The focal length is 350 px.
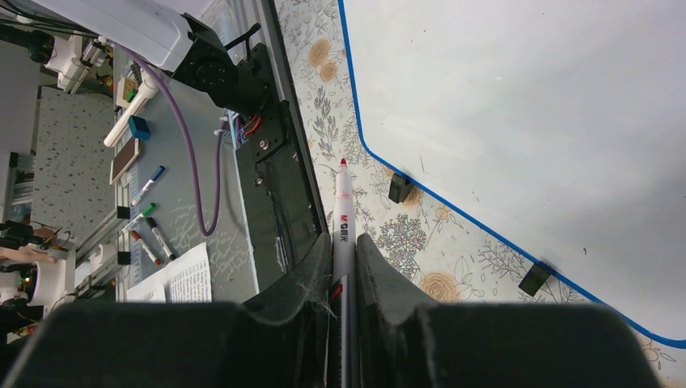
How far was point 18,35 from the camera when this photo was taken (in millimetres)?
1092

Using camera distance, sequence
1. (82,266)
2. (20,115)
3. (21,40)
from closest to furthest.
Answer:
(82,266), (21,40), (20,115)

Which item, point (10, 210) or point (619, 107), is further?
point (10, 210)

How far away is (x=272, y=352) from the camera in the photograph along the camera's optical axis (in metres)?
0.048

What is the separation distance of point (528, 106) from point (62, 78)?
1486mm

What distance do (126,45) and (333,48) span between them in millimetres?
246

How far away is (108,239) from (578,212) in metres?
0.928

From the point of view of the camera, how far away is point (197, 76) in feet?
1.418

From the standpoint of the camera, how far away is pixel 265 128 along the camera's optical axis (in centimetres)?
51.9

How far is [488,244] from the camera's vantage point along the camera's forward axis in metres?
0.316

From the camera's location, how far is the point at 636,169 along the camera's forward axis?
173mm

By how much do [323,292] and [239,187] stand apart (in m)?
0.483

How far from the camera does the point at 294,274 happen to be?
0.320ft

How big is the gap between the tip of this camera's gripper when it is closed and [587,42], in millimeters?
141

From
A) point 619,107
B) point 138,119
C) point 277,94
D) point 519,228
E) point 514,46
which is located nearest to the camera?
point 619,107

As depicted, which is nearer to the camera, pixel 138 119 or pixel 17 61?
pixel 138 119

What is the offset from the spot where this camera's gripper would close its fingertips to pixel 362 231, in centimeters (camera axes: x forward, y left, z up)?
(25.0, -1.9, -2.0)

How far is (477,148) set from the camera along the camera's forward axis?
249 mm

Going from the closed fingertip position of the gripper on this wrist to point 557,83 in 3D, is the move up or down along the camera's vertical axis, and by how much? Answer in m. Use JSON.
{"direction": "up", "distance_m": 0.077}

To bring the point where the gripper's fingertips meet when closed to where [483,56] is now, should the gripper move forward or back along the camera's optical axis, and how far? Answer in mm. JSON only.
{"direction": "forward", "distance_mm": 52}

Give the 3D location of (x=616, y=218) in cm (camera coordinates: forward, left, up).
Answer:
(19.7, -15.4, -1.2)

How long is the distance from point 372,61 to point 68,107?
2581 mm

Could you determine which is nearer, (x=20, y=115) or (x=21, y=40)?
(x=21, y=40)

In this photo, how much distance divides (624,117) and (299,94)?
0.407 metres

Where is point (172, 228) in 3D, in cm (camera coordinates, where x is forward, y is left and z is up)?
(65.0, 32.4, -5.6)

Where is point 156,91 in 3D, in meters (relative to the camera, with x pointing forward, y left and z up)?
(0.786, 0.430, 0.241)

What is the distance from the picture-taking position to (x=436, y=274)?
34.0 cm
